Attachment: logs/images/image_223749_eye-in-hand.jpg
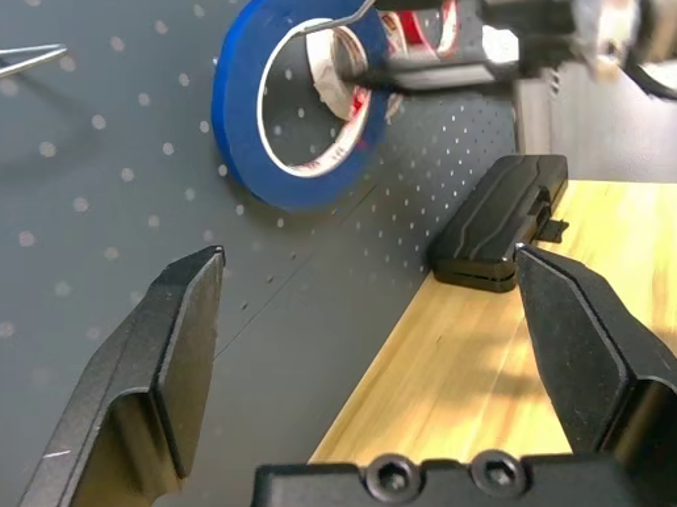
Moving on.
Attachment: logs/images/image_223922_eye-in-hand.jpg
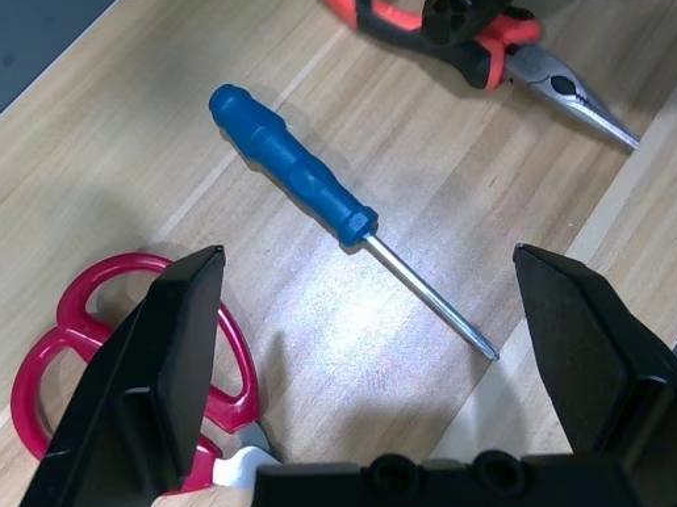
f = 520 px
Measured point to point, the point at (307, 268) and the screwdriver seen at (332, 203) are 31 millimeters apart.
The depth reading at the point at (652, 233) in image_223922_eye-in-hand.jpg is 205 millimeters.
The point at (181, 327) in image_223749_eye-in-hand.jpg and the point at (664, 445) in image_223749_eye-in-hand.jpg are 81 millimeters apart.
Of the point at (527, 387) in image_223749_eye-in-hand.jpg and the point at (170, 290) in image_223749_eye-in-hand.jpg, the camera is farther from the point at (527, 387) in image_223749_eye-in-hand.jpg.
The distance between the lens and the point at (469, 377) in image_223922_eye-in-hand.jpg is 198 millimeters.
